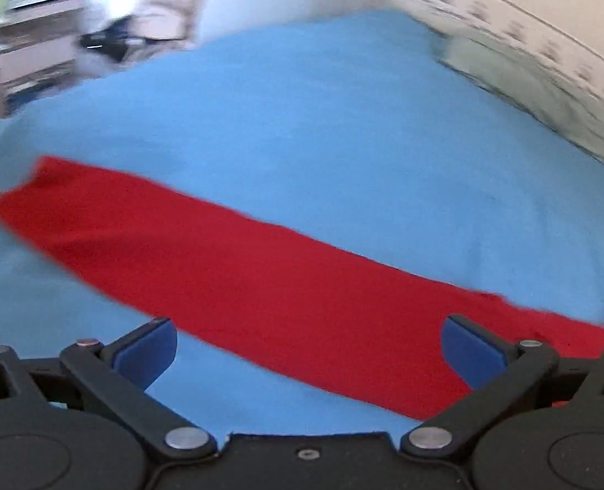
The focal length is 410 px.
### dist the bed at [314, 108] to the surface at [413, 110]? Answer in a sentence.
The segment joining the bed at [314, 108] and the surface at [413, 110] has a length of 0.223 meters.

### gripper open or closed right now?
The gripper is open.

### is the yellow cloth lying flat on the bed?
It's flat, but red, not yellow.

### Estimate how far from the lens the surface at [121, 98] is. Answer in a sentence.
In this image, the depth of the surface at [121, 98] is roughly 0.384 meters.

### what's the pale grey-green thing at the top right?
A pillow.

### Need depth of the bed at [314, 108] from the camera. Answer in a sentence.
Along the camera's viewing axis, the bed at [314, 108] is 0.519 meters out.

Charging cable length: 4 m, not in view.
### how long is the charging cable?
The charging cable is 4 m long.

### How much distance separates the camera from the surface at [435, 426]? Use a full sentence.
The distance between the camera and the surface at [435, 426] comes out to 0.065 meters.

